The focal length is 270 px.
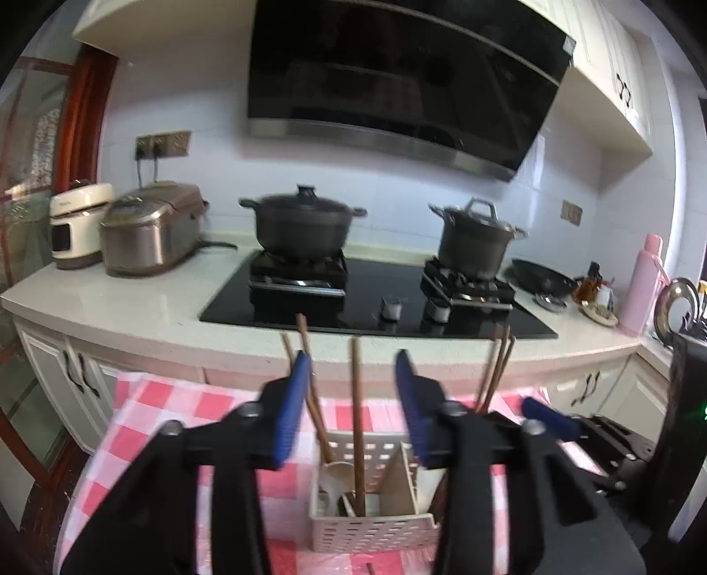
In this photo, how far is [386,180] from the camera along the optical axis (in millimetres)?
860

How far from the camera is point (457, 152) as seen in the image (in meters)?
0.74

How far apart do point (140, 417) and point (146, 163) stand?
2.940ft

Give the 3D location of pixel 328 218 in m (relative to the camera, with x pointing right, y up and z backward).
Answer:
(-0.049, 0.147, -0.536)

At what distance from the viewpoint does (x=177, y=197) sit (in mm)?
553

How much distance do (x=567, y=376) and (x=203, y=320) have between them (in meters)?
0.85

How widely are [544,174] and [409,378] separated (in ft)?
4.11

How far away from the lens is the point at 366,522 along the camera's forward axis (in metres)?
0.14

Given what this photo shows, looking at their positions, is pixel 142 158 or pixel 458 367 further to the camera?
pixel 142 158

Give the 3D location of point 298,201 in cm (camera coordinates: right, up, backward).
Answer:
(-11.3, 19.0, -54.7)

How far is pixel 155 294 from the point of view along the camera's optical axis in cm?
46.6

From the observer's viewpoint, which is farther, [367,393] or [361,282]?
[361,282]

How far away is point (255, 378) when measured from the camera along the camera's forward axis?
39.6cm

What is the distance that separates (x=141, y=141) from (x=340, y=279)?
36.66 inches

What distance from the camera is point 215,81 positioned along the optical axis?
2.103 ft

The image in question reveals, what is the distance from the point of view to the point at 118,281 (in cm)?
47.9

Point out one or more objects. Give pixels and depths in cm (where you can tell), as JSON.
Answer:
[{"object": "brown chopstick", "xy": [356, 420]}, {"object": "rice cooker", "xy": [150, 230], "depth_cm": 49.4}, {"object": "white perforated utensil caddy", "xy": [371, 531]}, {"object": "pink bottle", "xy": [641, 288]}, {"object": "black hob", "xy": [376, 301]}]

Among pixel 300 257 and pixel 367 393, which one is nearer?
pixel 367 393
